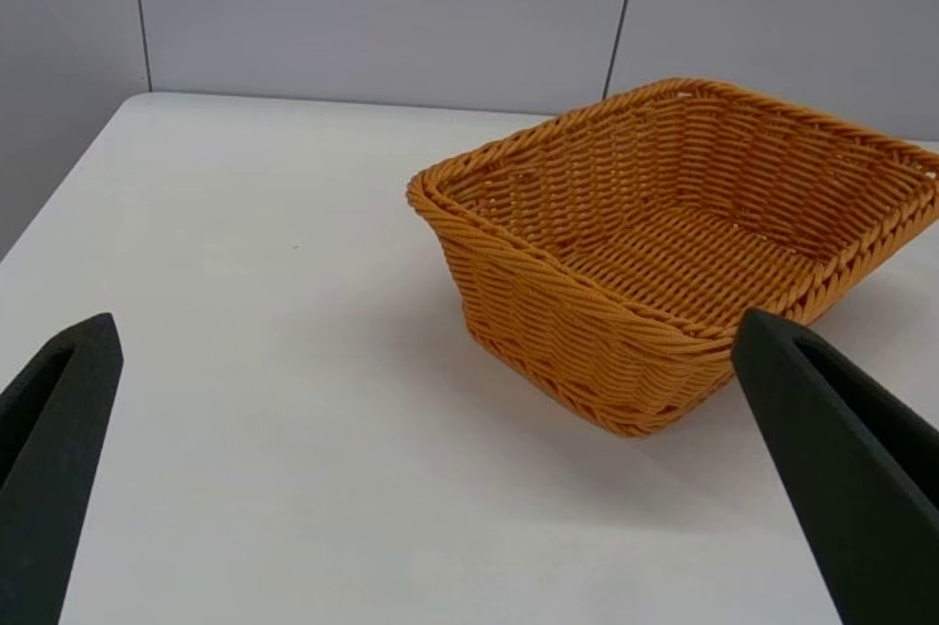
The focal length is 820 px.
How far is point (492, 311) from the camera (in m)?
0.42
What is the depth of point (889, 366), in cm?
46.3
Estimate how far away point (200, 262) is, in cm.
50.2
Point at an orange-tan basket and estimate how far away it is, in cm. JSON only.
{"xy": [685, 247], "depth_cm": 53.7}
